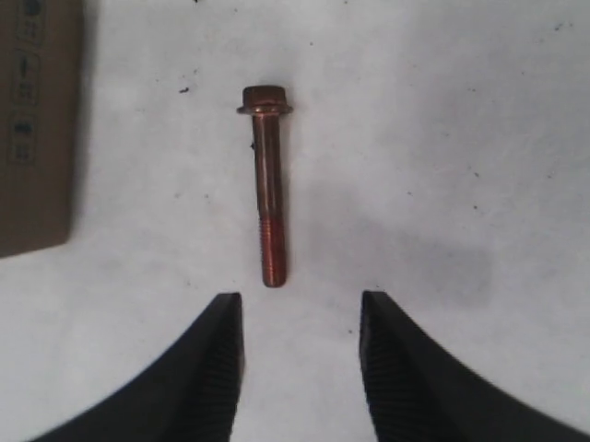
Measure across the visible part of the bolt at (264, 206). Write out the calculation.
Physical size ≈ 7.7 cm
Opposite edges: (264, 86), (264, 283)
Size in pixels = 283 − 86 = 197 px
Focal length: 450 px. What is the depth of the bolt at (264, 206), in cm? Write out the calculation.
Distance = focal length × physical size / size in pixels = 450 × 7.7 / 197 = 17.6 cm
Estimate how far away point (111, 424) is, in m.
0.06
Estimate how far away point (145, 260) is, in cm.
20.3
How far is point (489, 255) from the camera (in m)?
0.17
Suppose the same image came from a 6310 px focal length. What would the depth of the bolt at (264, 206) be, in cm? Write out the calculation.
Distance = focal length × physical size / size in pixels = 6310 × 7.7 / 197 = 246.6 cm
